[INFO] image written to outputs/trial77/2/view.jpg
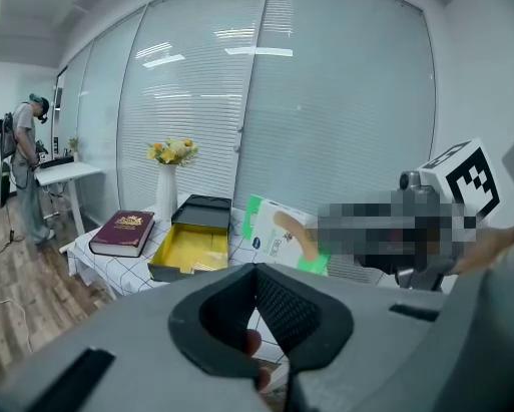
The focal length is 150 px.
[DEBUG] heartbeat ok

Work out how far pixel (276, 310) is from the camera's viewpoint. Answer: Approximately 9 cm.
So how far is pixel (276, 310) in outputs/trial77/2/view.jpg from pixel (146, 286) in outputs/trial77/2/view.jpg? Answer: Approximately 37 cm.
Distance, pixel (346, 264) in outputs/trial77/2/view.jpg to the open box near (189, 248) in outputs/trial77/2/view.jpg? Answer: Approximately 82 cm.
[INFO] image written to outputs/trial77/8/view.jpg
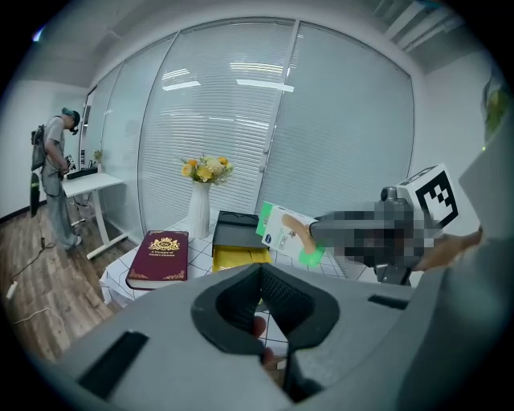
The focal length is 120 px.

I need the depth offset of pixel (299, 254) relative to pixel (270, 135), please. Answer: Approximately -45 cm.
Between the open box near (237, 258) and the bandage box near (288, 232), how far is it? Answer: Approximately 30 cm.
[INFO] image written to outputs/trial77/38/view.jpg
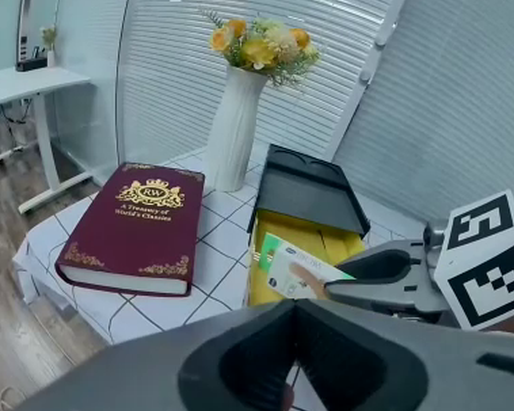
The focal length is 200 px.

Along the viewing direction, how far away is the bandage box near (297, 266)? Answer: Approximately 23 cm.
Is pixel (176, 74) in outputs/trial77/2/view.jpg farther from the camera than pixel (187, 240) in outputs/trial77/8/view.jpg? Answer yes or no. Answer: Yes.
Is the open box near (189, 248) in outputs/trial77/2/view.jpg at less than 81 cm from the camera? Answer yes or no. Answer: Yes.
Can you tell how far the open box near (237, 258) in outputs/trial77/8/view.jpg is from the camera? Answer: Approximately 42 cm.
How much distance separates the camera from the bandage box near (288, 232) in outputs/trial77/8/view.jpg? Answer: Approximately 19 cm.
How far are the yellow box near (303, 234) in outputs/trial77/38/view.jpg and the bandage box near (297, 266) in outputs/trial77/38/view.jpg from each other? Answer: Approximately 15 cm.
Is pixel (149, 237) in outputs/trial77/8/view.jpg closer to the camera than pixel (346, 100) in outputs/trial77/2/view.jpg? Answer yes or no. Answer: Yes.
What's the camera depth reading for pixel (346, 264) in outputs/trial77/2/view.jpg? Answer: Approximately 78 cm.
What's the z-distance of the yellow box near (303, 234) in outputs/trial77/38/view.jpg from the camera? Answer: Approximately 38 cm.
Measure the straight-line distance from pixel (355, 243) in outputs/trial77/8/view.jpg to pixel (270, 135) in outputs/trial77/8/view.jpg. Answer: Approximately 67 cm.
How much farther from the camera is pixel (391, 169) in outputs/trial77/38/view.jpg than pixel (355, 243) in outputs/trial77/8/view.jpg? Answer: 44 cm.
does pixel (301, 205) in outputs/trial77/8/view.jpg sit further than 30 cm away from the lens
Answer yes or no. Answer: Yes.
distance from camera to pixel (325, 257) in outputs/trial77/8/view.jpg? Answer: Approximately 53 cm.
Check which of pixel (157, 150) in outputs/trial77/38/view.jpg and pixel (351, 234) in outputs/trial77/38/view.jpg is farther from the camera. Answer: Pixel (157, 150) in outputs/trial77/38/view.jpg.
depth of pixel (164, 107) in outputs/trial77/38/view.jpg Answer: Approximately 84 cm.
